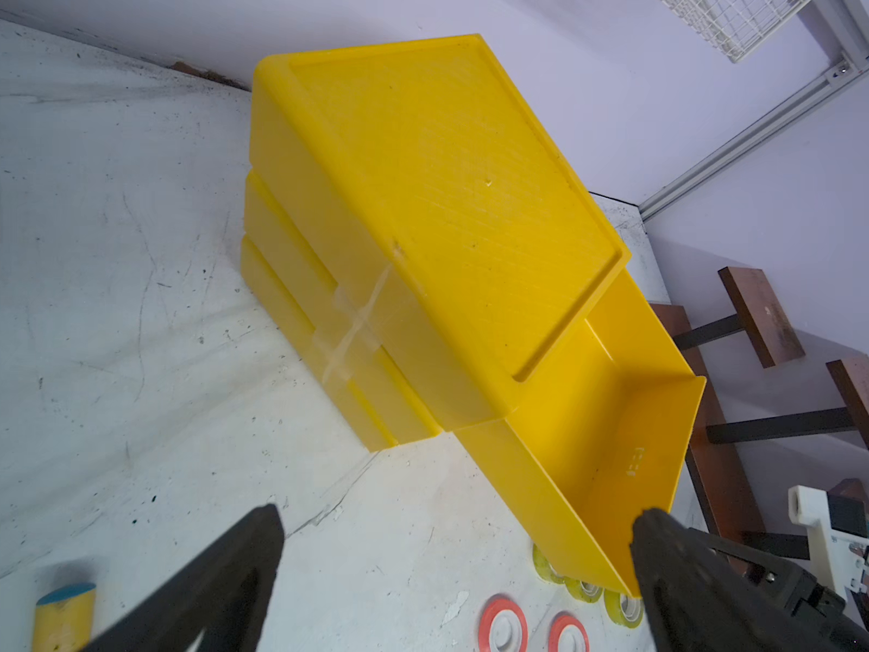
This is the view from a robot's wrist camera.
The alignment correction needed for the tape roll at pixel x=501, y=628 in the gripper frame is 0.039 m to the right and 0.332 m down.
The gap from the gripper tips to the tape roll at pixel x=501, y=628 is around 0.361 m.
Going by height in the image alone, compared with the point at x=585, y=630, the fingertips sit higher.
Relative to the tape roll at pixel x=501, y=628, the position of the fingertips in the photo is higher.
